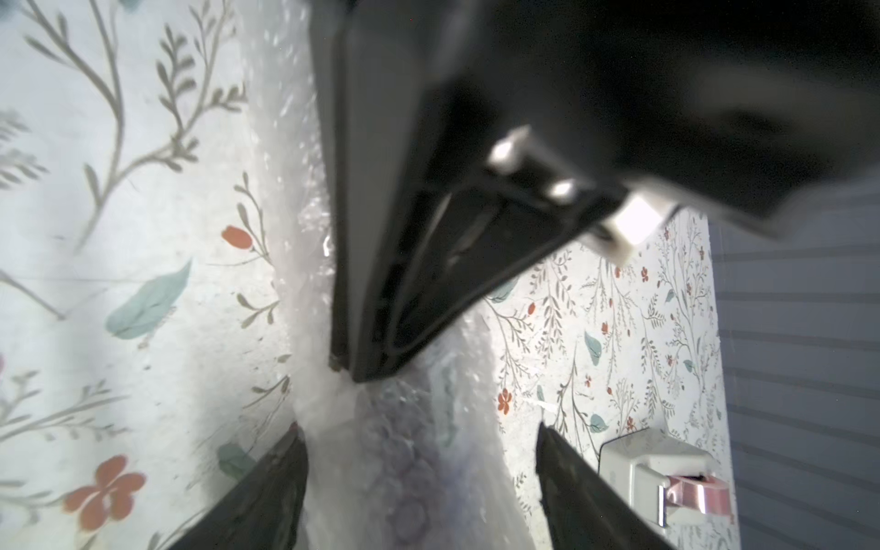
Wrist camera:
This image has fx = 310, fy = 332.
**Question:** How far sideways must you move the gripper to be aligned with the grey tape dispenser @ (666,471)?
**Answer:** Approximately 0.201 meters right.

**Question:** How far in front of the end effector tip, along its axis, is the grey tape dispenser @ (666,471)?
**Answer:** The grey tape dispenser @ (666,471): 0.101 meters.

